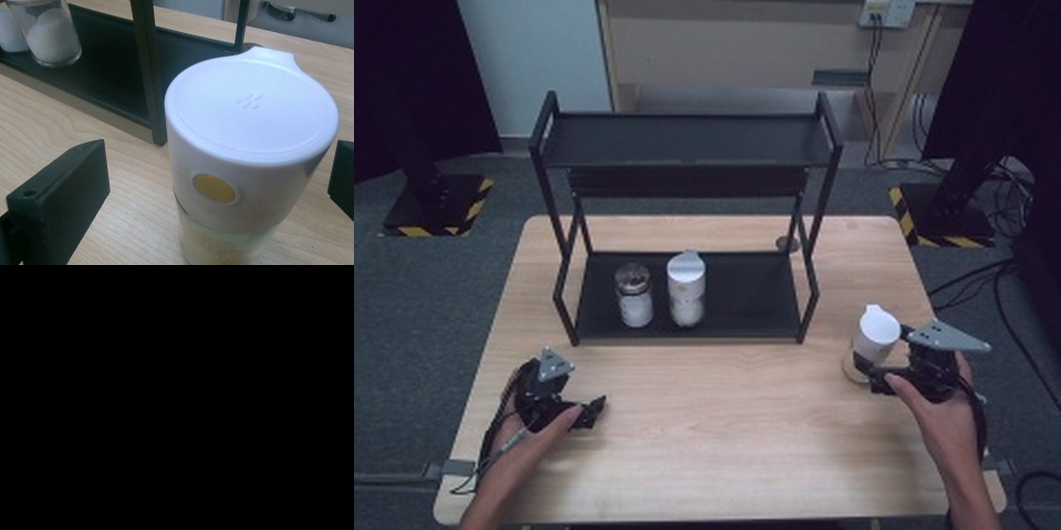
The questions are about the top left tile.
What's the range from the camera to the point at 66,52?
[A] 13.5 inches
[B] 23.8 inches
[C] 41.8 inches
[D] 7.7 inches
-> [A]
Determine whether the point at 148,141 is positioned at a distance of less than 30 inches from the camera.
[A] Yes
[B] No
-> [A]
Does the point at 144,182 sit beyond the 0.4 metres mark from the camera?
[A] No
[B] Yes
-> [A]
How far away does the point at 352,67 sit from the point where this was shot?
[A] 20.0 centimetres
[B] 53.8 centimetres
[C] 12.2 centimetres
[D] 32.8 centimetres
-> [D]
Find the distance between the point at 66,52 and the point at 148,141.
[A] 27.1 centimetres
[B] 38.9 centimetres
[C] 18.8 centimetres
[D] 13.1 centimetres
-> [C]
